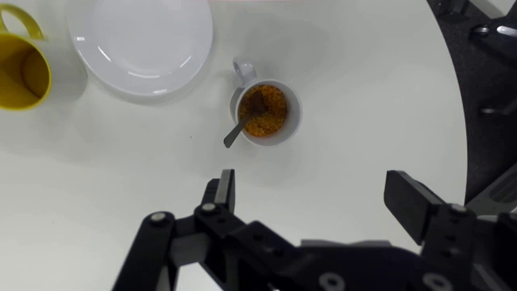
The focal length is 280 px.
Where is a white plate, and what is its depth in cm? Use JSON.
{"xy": [142, 39], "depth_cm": 39.5}
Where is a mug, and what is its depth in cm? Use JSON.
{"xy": [36, 65], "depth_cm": 37.7}
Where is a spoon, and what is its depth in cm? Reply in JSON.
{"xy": [259, 108], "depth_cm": 40.2}
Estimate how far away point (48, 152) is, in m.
0.41
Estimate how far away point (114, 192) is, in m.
0.44
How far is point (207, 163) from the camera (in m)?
0.46
